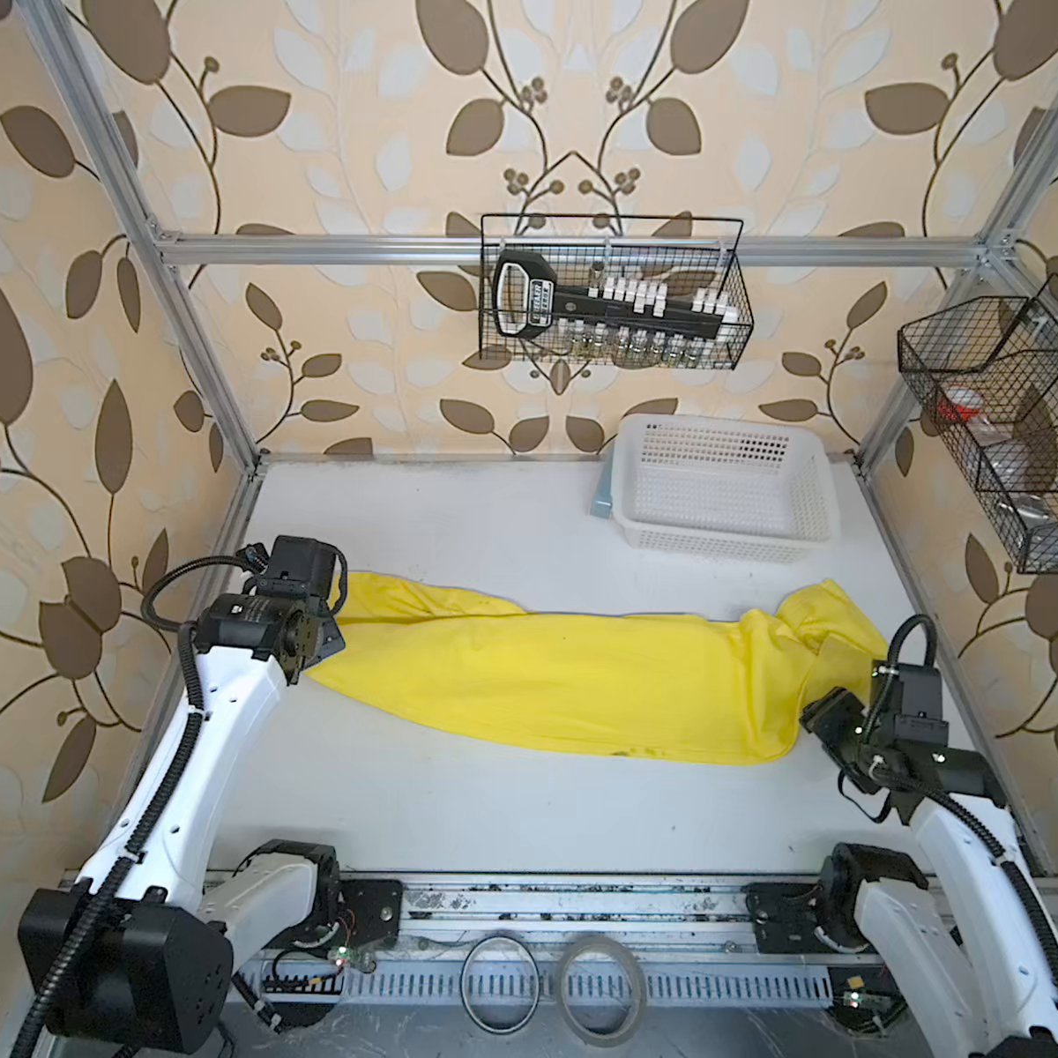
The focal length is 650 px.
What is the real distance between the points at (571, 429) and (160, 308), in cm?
70.2
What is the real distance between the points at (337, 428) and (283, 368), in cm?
14.7
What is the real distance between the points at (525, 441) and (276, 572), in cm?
71.5
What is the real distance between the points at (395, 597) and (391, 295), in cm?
47.0
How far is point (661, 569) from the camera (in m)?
1.07
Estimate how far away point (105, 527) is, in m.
0.86
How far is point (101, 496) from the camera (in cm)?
86.2
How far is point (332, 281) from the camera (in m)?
0.99
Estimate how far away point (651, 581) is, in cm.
106.2
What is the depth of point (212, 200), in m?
0.90
